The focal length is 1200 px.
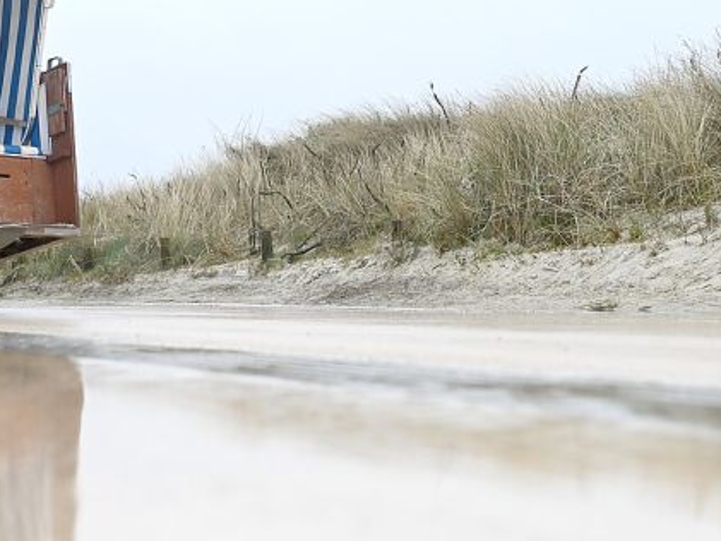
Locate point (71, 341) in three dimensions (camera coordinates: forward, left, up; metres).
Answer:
(2.30, 0.56, -0.14)

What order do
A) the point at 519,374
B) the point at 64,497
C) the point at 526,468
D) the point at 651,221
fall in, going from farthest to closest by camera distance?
the point at 651,221 > the point at 519,374 > the point at 526,468 > the point at 64,497

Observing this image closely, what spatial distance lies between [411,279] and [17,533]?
24.4 ft

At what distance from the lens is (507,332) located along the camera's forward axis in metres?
2.83

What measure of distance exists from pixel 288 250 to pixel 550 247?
2.66 meters

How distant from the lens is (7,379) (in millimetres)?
1418

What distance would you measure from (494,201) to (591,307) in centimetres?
226

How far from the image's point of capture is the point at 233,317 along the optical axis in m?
4.02

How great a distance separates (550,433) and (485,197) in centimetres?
731

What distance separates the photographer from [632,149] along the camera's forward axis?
25.0 ft

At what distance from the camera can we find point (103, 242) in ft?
36.7

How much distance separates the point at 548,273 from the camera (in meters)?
7.23

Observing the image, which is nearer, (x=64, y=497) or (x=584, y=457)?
(x=64, y=497)

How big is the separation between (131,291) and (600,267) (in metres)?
4.53

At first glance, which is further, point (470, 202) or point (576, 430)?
point (470, 202)

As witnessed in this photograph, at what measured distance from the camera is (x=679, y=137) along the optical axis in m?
7.41

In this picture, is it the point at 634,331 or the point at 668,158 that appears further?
the point at 668,158

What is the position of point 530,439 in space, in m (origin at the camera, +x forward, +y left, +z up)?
(0.89, -0.13, -0.12)

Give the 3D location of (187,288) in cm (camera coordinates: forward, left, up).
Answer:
(962, 140, -15)

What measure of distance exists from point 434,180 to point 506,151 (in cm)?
57

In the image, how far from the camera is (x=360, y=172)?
9691 mm

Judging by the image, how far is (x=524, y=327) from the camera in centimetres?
321

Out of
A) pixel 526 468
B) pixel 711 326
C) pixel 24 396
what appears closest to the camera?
pixel 526 468
